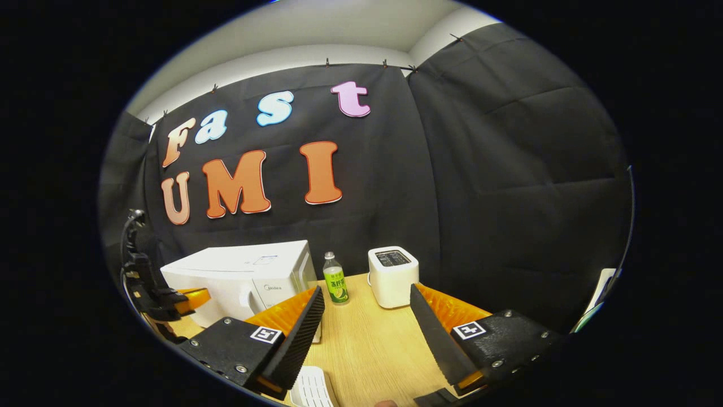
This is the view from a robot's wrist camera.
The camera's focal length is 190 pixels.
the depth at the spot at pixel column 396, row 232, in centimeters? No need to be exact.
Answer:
88
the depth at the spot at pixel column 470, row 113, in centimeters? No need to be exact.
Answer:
66
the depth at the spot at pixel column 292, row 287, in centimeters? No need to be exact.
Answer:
29
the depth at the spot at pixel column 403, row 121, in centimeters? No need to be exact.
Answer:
87
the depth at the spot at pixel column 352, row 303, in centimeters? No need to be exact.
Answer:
53
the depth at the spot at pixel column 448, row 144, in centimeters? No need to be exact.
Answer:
85
